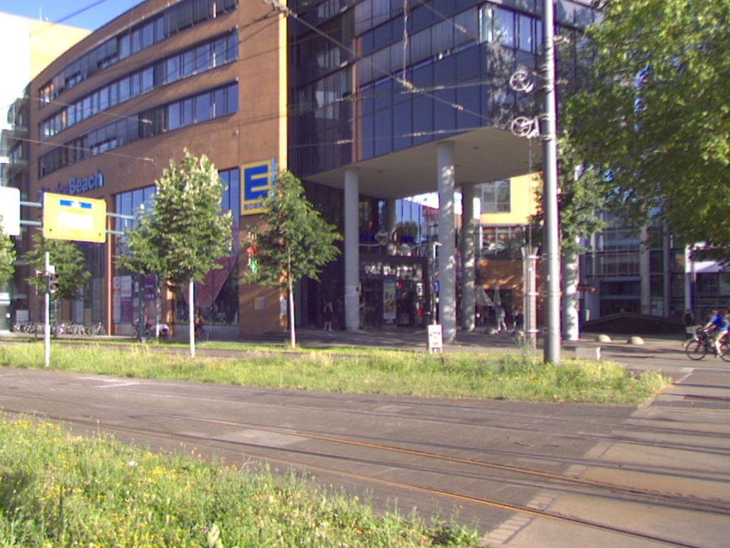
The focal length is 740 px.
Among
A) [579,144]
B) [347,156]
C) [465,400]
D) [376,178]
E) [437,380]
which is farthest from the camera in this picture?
[376,178]

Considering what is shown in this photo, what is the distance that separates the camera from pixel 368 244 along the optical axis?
4877 centimetres

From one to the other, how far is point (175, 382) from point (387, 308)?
101 feet

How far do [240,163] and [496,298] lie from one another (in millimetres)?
30545

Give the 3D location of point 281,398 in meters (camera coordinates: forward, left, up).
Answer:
(14.68, 1.68, -2.42)

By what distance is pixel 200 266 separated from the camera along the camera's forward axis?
2200 centimetres

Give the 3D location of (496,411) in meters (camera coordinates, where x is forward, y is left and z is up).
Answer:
(13.24, -2.22, -2.31)

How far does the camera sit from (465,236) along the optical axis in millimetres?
49723

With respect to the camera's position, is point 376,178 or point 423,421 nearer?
point 423,421

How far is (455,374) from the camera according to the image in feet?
60.5

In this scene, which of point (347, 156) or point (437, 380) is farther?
point (347, 156)

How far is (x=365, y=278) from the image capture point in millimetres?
47105

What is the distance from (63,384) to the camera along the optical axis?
17.3m

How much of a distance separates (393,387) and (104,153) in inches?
1714

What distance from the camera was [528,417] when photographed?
1244cm

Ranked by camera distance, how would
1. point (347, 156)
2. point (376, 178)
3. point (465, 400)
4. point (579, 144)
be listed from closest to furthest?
point (465, 400)
point (579, 144)
point (347, 156)
point (376, 178)

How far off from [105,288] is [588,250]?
123 ft

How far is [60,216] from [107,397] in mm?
24224

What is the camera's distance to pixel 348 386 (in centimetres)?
1728

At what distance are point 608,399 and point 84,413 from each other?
9612 millimetres

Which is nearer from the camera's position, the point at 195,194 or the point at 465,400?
the point at 465,400

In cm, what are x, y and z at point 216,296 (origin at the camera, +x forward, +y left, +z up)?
(4604, 944, -134)

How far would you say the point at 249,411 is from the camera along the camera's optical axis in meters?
12.5
